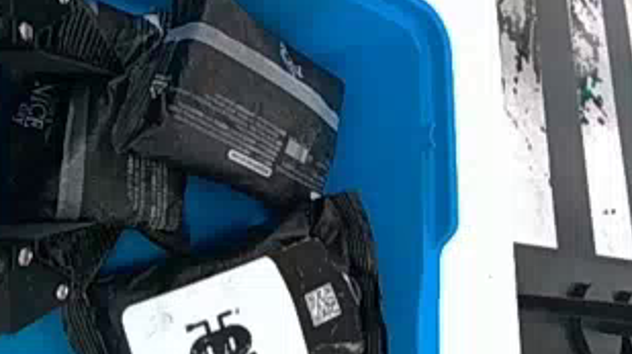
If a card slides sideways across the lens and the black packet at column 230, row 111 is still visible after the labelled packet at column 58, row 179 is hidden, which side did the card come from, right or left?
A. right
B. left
B
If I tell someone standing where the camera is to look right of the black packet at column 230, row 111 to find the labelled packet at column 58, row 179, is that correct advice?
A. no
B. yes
A
